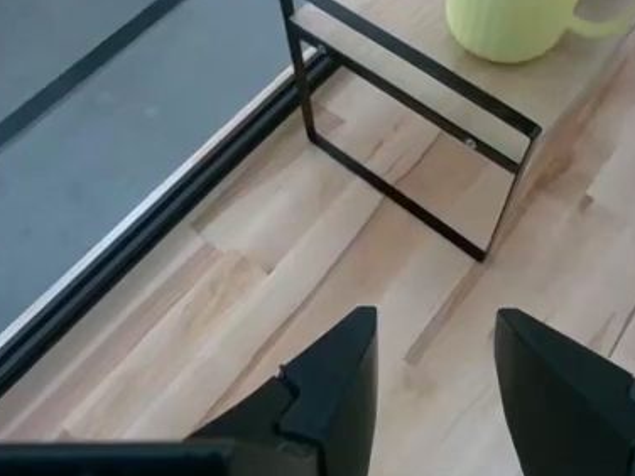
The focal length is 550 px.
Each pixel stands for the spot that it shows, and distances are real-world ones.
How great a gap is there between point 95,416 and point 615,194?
0.473 metres

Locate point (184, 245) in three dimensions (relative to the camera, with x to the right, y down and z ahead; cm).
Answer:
(-11.3, 0.7, 49.5)

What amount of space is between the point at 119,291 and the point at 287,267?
14.2 centimetres

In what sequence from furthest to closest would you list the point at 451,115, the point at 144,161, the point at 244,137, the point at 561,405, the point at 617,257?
1. the point at 144,161
2. the point at 244,137
3. the point at 617,257
4. the point at 451,115
5. the point at 561,405

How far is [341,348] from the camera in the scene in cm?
8.4

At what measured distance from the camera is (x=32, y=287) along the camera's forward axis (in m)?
1.437

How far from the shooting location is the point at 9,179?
5.232ft

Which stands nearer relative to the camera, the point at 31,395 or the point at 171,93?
the point at 31,395

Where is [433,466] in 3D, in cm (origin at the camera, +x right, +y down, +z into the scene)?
(8.5, 16.8, 39.4)

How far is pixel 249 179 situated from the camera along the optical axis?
1.695ft

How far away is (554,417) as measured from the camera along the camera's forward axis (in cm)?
7.3

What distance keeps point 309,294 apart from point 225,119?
48.07 inches

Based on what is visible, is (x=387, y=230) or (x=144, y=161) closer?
(x=387, y=230)

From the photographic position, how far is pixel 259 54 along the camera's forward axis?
1689 mm

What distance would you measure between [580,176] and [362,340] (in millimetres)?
462

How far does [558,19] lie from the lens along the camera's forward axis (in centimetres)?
32.1

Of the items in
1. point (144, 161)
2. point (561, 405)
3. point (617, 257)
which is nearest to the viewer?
point (561, 405)

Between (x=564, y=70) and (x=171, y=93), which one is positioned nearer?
(x=564, y=70)

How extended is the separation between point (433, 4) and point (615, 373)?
14.61 inches

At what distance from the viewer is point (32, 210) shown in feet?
5.053

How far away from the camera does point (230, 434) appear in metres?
0.060

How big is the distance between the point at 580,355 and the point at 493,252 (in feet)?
1.304

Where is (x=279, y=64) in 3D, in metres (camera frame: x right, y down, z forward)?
(-0.108, -0.517, 1.656)
